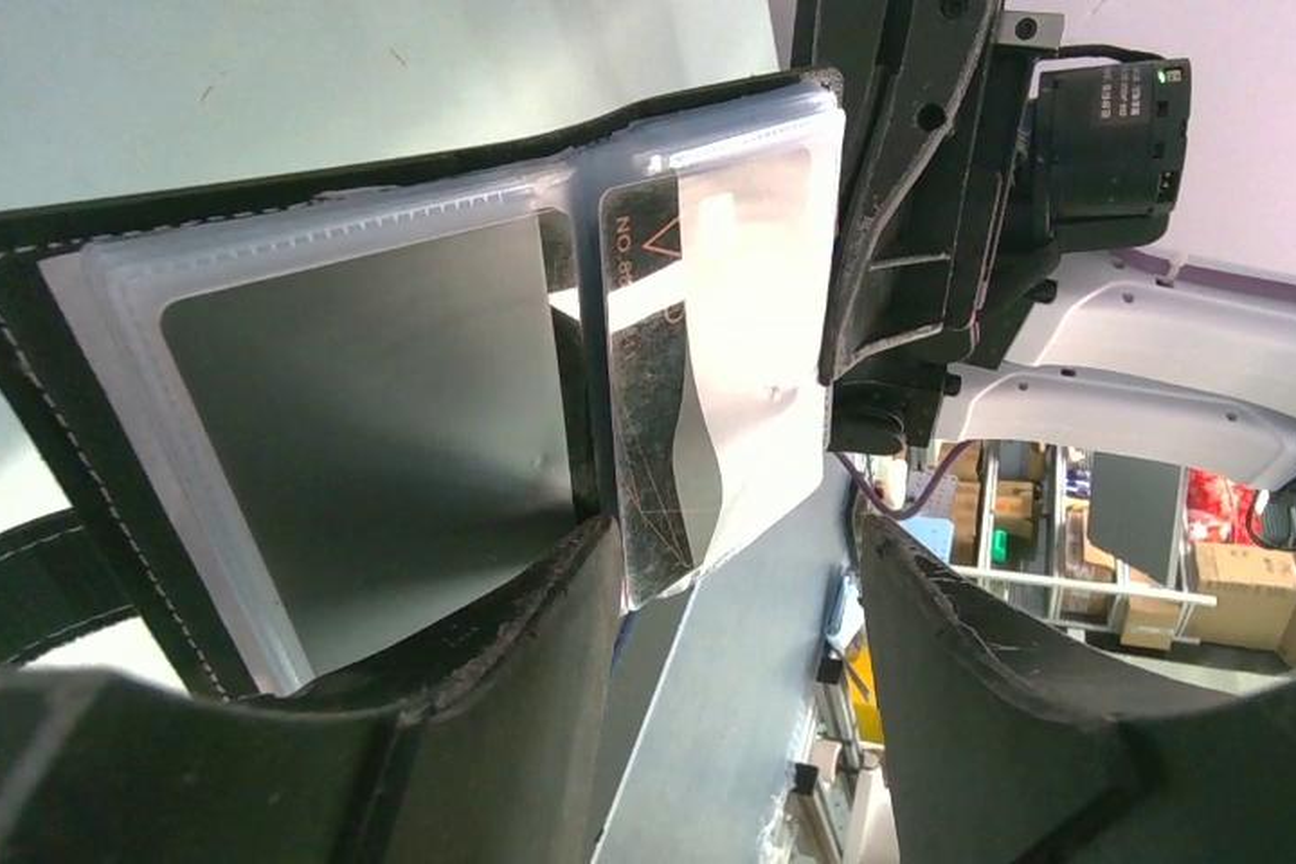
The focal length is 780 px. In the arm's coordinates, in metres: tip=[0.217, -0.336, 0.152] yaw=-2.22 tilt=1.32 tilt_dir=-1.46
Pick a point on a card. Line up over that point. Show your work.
Card: at (672, 452)
Going straight down, the gripper lands at: (210, 480)
Gap right in the image ≈ 0.005 m
Gap up in the image ≈ 0.014 m
Image right, in the arm's axes = (cos(yaw), sin(yaw)) = (cos(-2.22), sin(-2.22)) = (-0.605, -0.797)
Image up, in the arm's axes = (-sin(yaw), cos(yaw)) = (0.797, -0.605)
Move = gap right * image right + gap up * image up = 0.005 * (-0.605, -0.797) + 0.014 * (0.797, -0.605) = (0.008, -0.012) m
Goal = tip + move = (0.217, -0.336) + (0.008, -0.012) = (0.225, -0.348) m
Distance to move = sqrt(0.008^2 + (-0.012)^2) = 0.014 m
Already lined up (within 0.02 m)? 0.014 < 0.02, so yes
